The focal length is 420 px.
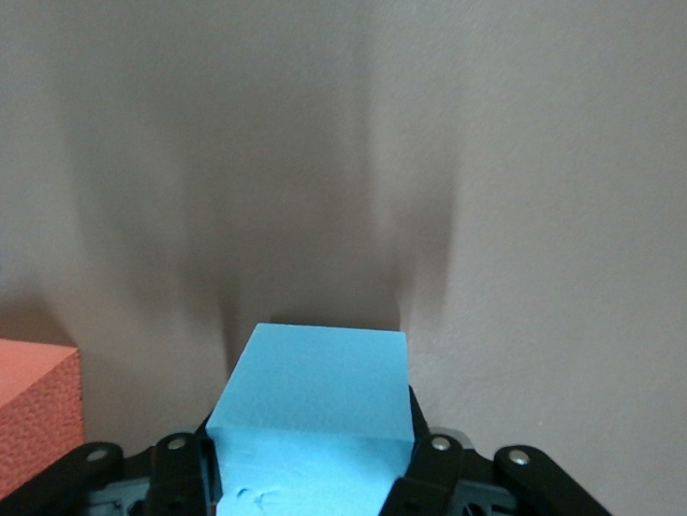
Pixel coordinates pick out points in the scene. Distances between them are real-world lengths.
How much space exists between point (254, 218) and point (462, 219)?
0.263 ft

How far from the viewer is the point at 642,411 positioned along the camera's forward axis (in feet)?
0.599

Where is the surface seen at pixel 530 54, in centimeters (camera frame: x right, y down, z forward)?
(6.4, -7.3, 14.5)

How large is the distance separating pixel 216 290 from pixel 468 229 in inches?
4.09

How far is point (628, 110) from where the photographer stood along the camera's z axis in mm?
149

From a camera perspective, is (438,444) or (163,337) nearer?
(438,444)

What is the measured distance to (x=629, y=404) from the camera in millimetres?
182

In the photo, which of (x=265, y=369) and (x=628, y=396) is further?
(x=628, y=396)

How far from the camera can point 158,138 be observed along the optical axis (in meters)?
0.154

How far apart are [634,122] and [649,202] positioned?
3.1 centimetres

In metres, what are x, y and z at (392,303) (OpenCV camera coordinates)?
(0.019, 0.017, 0.170)

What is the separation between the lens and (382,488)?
0.115 metres

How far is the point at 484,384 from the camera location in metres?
0.180

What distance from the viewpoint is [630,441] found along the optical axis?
0.613ft

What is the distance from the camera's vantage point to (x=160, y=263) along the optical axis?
0.548ft

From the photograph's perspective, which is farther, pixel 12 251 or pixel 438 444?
pixel 12 251

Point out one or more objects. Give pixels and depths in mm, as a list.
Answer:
- reddish block (38, 414): 158 mm
- light blue block (322, 376): 133 mm
